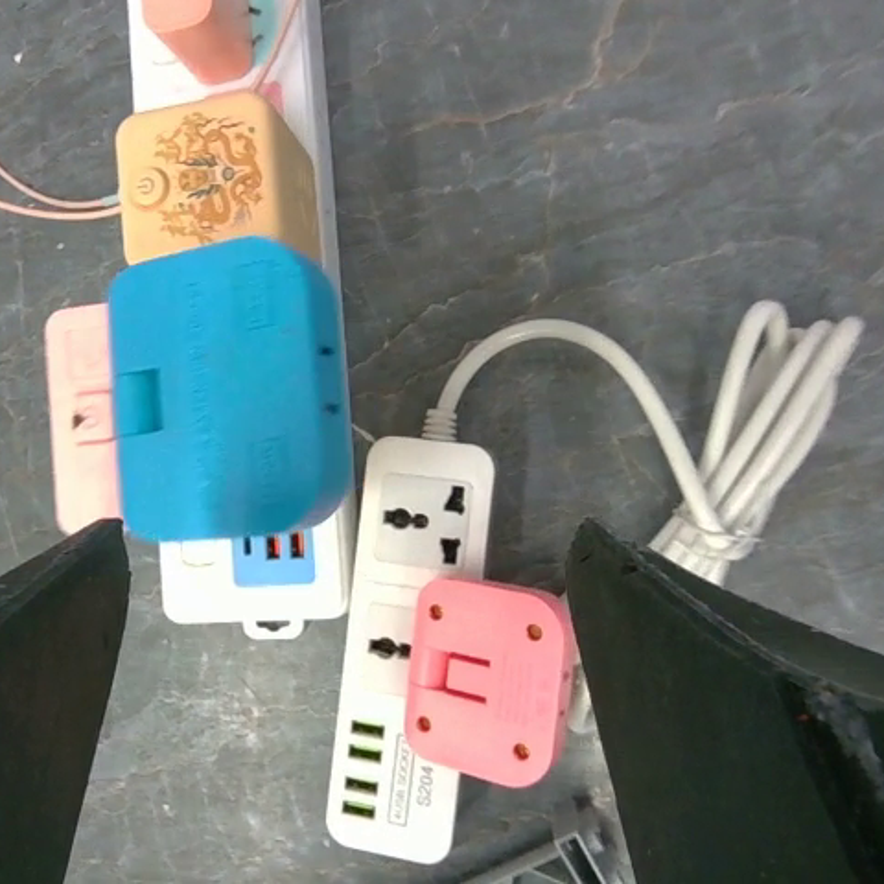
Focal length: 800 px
Prompt: If you removed whichever of the yellow plug or the white power strip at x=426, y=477 is further left in the image, which would remain?
Response: The white power strip.

Prompt: Which way, left or right, would I slide the gripper in a photo edit to move it away from the yellow plug?
Response: Right.

Prompt: If the image is read out row by row starting from the top, is the white power strip reached after the blue cube adapter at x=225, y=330?
Response: Yes.

Prompt: Which direction, right or left as seen by the camera, moves the blue cube adapter horizontally farther from the white power strip?
Response: Left.

Prompt: Should the photographer's focus distance for the blue cube adapter be set farther or nearer compared with that for the white power strip?
Response: Nearer.

Prompt: Starting at the middle of the photo, does the path to the blue cube adapter head towards or away from the right border?
Response: Away from.

